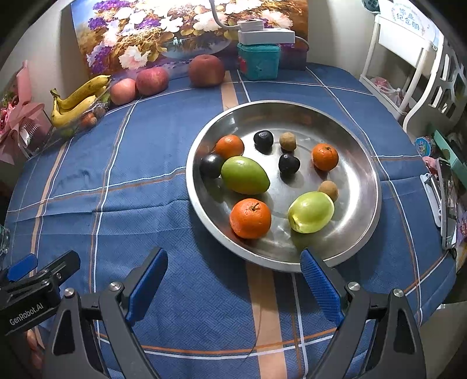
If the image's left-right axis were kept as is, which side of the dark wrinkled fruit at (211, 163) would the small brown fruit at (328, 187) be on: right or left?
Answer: Right.
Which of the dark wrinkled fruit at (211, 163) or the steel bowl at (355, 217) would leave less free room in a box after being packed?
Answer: The steel bowl.
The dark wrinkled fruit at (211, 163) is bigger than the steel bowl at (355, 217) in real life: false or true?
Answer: False.
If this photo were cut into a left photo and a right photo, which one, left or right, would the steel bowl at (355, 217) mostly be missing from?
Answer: Left.
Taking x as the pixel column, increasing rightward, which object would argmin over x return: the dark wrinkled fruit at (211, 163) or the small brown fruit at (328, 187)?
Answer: The dark wrinkled fruit.
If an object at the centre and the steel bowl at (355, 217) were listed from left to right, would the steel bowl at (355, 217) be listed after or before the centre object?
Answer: After.
